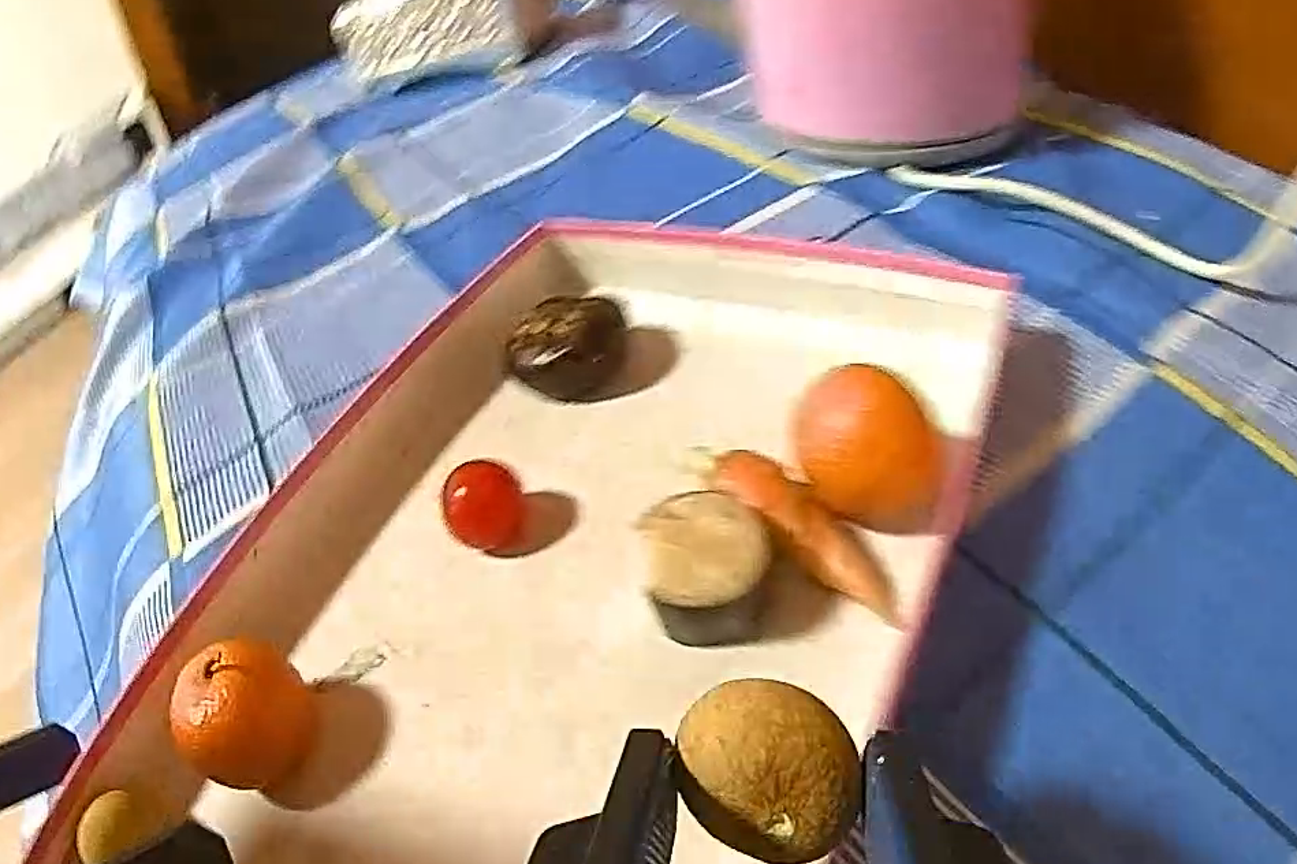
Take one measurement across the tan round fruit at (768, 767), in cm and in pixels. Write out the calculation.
Real size ≈ 2.6 cm
Opposite edges: (768, 680), (768, 863)
Size in pixels = 863 - 680 = 183 px
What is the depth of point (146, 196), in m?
0.572
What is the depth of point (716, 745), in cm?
11.1
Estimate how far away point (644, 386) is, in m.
0.271
